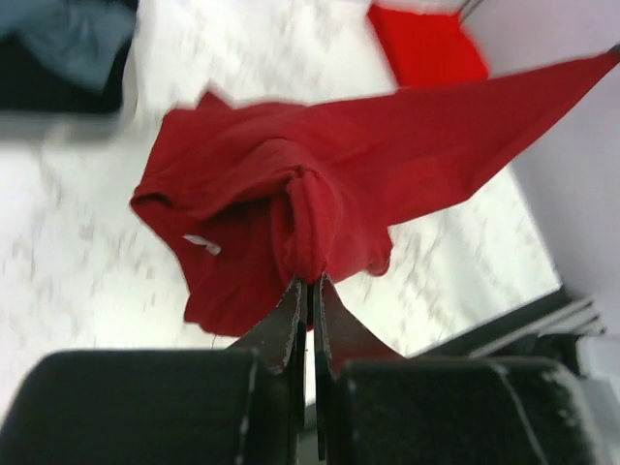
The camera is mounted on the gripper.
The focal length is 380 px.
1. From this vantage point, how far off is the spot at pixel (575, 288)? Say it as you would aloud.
eighty-two centimetres
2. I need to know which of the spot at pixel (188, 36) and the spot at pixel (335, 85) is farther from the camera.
the spot at pixel (335, 85)
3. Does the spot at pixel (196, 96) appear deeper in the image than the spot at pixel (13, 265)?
yes
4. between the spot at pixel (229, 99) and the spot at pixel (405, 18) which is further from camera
the spot at pixel (405, 18)
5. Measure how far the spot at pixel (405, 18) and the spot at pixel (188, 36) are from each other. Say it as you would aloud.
forty-five centimetres
